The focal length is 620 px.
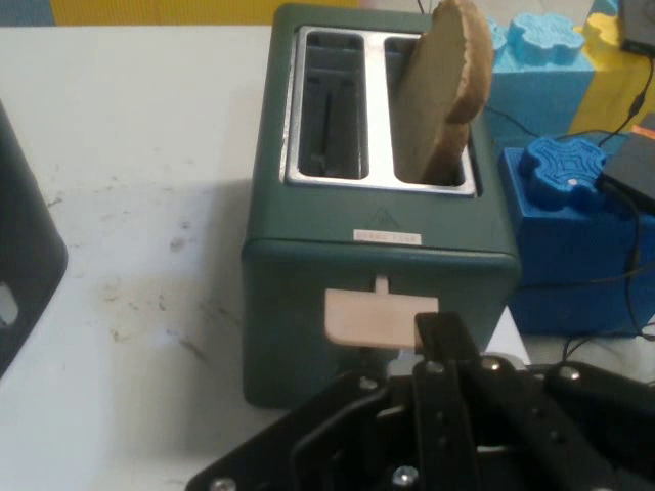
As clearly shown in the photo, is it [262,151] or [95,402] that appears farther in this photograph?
[95,402]

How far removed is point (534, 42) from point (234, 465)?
1.10m

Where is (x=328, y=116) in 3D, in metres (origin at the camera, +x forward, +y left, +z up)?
(0.422, 0.000, 0.088)

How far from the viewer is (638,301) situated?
100.2 centimetres

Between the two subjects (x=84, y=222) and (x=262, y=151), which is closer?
(x=262, y=151)

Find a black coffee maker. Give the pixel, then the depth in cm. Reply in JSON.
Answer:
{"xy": [26, 275], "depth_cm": 39.0}

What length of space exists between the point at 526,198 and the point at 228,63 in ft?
1.56

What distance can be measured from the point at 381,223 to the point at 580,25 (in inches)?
44.72

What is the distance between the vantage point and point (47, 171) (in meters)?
0.51

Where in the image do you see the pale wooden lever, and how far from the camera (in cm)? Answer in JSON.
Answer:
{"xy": [374, 317], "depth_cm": 26.2}

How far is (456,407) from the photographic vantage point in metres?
0.12

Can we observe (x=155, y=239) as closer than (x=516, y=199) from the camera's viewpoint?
Yes

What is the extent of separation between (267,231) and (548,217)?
0.68 metres

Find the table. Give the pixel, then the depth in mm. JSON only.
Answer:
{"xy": [124, 154], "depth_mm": 529}

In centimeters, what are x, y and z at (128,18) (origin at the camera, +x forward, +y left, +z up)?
(94.5, 30.2, 34.2)

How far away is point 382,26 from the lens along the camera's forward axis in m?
0.39

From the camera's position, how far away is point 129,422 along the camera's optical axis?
36.9cm

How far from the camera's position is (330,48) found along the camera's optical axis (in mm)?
385

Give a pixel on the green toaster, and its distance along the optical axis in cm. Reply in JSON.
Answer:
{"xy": [308, 308], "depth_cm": 29.3}

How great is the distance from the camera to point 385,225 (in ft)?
0.91

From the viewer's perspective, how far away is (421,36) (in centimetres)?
36.3
